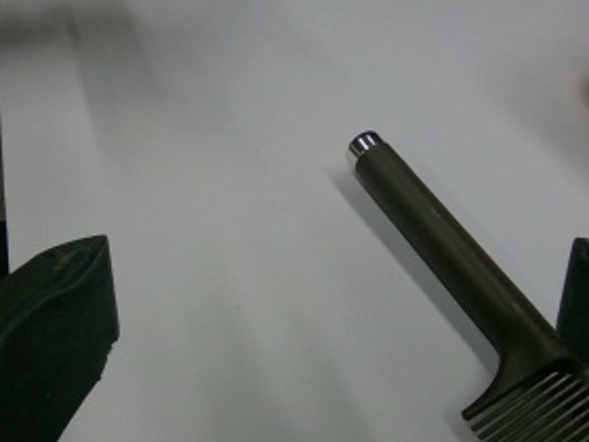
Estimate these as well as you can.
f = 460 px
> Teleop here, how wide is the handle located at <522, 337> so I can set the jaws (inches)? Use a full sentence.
The estimated width of the handle located at <522, 337> is 0.7 inches.
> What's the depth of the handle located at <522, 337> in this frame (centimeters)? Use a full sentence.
The camera sees the handle located at <522, 337> at a depth of 15.0 centimeters.
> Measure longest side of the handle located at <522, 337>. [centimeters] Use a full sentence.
Measured end to end, the handle located at <522, 337> is approximately 11.0 centimeters.
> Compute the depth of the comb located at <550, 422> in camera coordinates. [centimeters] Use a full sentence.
Measured from the camera, the comb located at <550, 422> is 13.7 centimeters away.
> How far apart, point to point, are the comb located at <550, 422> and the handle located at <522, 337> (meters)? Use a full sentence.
A string stretched from the comb located at <550, 422> to the handle located at <522, 337> would measure 0.026 meters.
